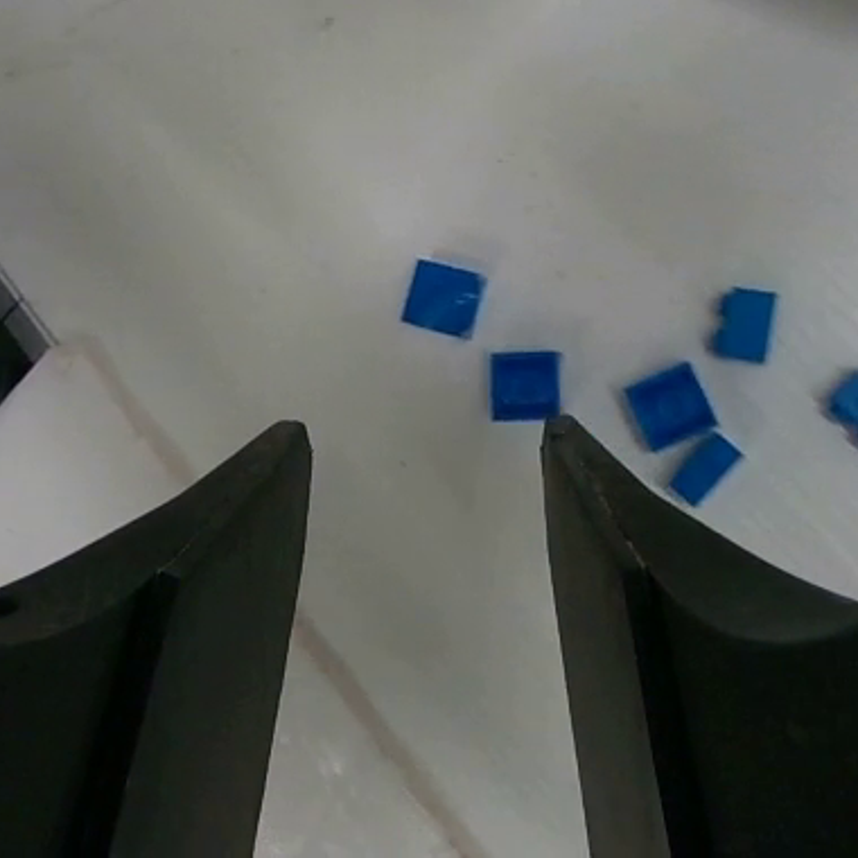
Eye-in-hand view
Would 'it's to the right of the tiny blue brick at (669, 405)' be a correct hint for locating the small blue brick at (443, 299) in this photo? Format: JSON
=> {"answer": "no"}
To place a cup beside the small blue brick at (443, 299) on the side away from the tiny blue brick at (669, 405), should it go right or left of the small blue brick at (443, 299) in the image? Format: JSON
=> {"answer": "left"}
